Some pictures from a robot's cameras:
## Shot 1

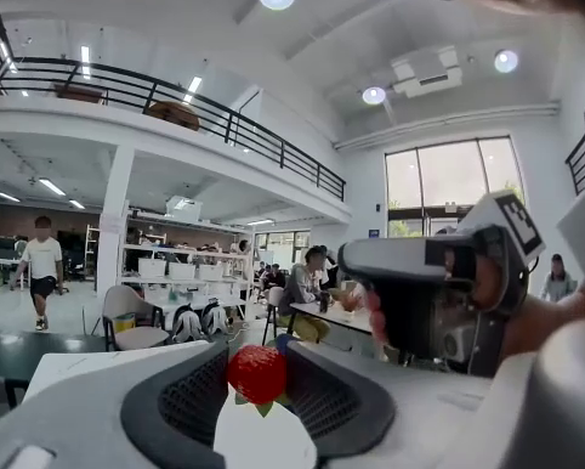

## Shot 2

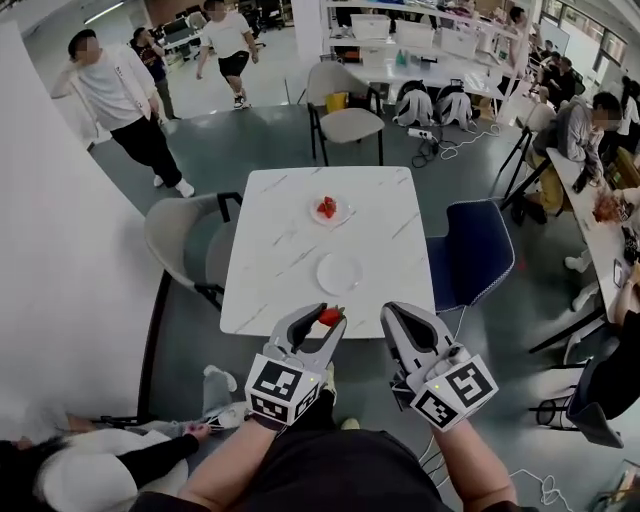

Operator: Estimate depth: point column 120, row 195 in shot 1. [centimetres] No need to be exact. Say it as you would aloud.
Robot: One hundred fifty-one centimetres.
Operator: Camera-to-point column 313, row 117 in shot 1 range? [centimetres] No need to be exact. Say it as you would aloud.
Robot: Four hundred fifty-nine centimetres.
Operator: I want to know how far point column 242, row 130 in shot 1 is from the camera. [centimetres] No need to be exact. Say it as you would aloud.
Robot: Three hundred twenty-one centimetres.
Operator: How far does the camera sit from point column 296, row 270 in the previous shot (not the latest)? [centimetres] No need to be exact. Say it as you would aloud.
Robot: One hundred eighty-one centimetres.
